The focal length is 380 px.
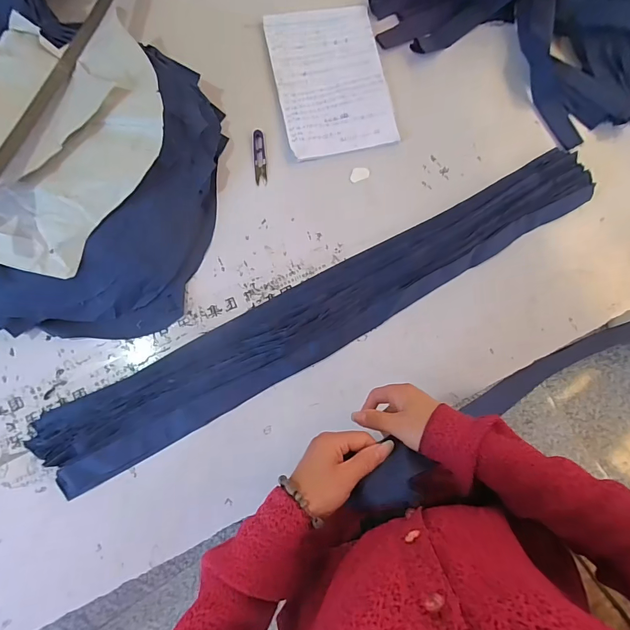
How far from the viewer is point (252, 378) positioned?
63.6cm

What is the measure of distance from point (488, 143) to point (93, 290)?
77.4 cm

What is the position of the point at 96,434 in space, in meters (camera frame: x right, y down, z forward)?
(-0.350, 0.192, 0.611)

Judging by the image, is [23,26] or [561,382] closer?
[23,26]

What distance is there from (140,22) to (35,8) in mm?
185

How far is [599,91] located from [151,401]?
101.0cm

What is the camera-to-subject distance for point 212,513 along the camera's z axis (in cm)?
63.8

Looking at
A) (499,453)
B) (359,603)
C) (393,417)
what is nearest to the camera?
(359,603)

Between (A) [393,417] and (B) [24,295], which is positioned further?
(B) [24,295]

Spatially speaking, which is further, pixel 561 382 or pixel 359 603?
pixel 561 382

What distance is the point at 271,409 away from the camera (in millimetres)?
657

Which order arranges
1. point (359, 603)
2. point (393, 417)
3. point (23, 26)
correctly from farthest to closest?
1. point (23, 26)
2. point (393, 417)
3. point (359, 603)

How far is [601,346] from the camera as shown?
927mm

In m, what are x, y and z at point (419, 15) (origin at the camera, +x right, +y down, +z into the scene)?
(0.208, -0.594, 0.755)

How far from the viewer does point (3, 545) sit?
617mm

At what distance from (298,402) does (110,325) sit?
13.98 inches

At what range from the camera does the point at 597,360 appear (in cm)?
141.3

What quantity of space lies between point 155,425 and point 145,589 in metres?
1.130

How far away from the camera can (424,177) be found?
0.723 m

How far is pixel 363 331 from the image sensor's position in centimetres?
65.2

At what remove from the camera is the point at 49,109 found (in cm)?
60.8

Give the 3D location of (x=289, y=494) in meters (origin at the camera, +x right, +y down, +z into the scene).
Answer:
(-0.024, 0.169, 0.358)

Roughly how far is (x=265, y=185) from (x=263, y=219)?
0.066 metres
